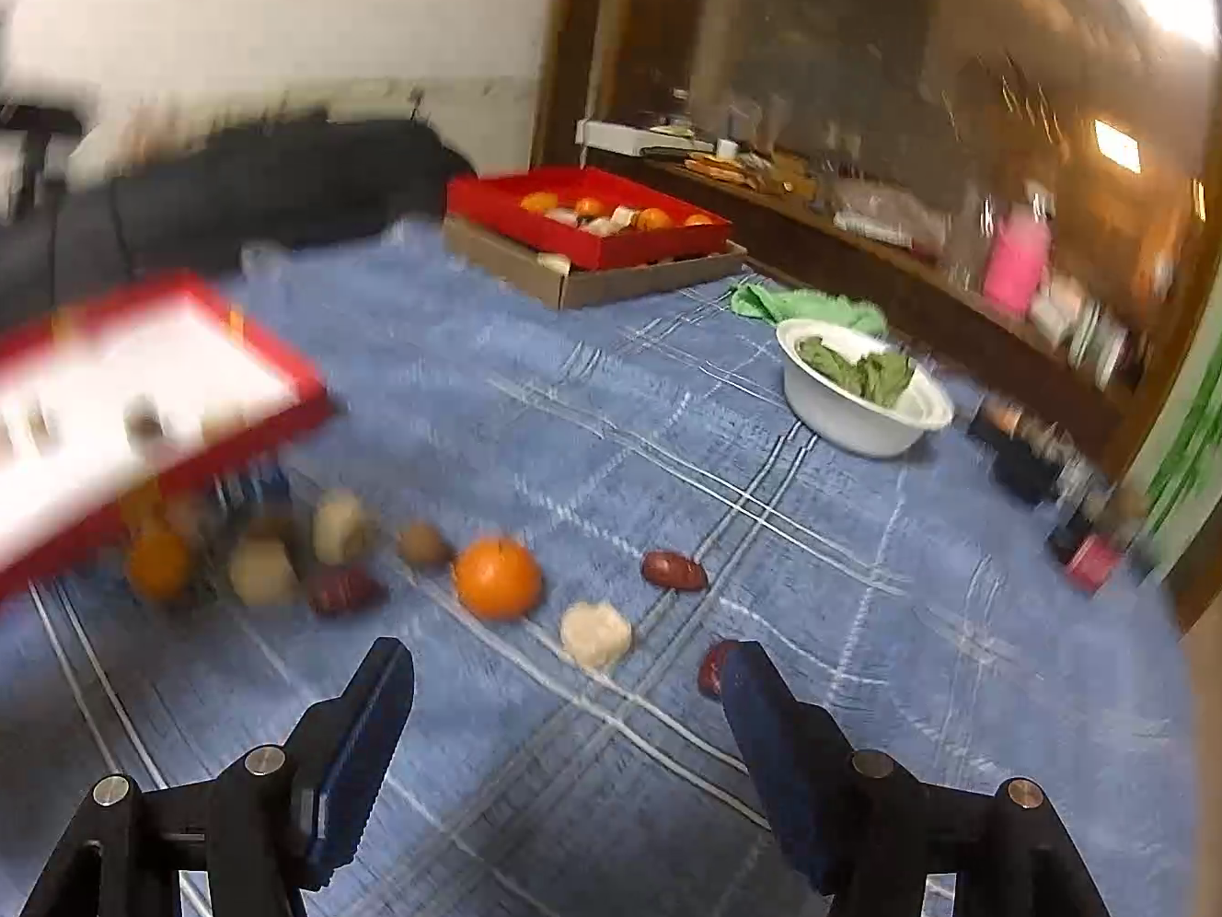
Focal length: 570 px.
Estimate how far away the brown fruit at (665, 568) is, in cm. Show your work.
Actual span ≈ 3.1 cm
Edges: (642, 563), (708, 579)
Apparent span = √((708 − 642)² + (579 − 563)²) = 68 px
Depth = focal length × actual span ÷ apparent span = 570 × 3.1 ÷ 68 = 26.0 cm
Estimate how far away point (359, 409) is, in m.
0.339
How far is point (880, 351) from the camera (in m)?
0.406
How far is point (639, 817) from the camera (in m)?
0.177
